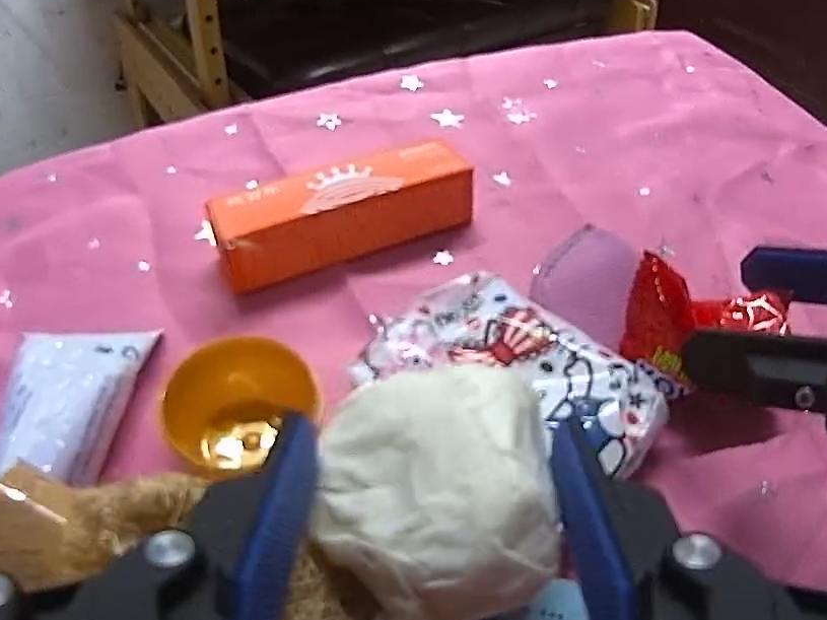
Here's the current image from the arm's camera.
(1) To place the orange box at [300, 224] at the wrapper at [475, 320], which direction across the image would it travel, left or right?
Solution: right
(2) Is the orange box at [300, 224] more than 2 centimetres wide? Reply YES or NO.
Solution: YES
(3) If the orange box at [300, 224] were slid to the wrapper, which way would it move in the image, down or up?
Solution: down
